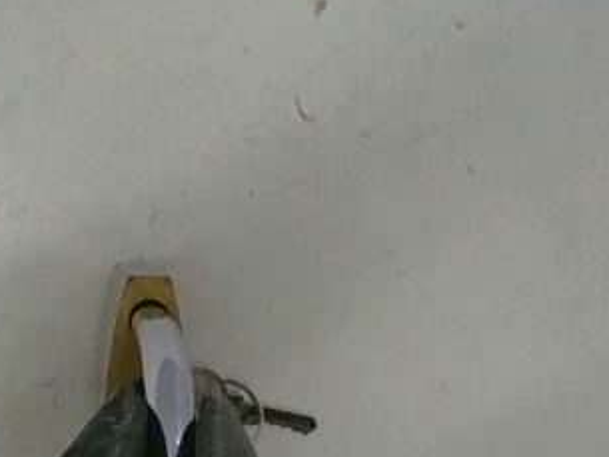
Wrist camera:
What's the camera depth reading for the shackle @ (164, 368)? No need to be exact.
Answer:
Approximately 13 centimeters.
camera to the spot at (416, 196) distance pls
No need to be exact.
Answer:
Approximately 25 centimeters.
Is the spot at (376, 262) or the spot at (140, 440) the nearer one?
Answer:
The spot at (140, 440).
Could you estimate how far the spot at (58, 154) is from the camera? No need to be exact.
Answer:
Approximately 22 centimeters.
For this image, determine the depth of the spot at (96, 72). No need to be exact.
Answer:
Approximately 22 centimeters.
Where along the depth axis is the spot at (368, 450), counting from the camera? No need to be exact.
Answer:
Approximately 24 centimeters.
